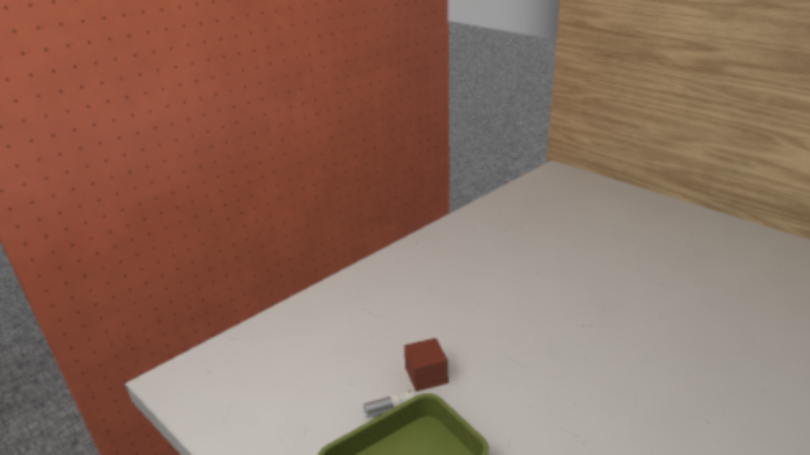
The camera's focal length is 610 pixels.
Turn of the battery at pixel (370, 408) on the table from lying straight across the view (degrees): 18
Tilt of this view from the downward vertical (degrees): 61
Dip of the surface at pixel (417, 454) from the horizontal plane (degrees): 0
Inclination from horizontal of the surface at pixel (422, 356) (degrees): 1
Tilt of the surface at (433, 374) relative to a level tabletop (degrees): 90
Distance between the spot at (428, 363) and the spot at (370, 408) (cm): 7.3
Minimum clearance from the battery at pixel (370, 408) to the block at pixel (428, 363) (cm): 0.9
